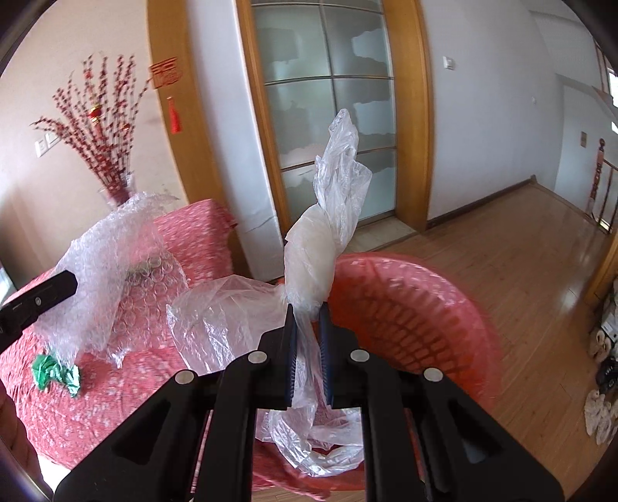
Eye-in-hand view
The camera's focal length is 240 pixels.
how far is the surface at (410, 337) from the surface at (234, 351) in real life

I get 32.2 cm.

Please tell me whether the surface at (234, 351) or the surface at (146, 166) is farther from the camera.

The surface at (146, 166).

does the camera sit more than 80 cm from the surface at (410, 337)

No

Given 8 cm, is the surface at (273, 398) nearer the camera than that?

Yes

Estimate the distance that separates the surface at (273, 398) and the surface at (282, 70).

Best guess: 138.4 cm.

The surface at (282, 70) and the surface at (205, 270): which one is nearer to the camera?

That's the surface at (205, 270).

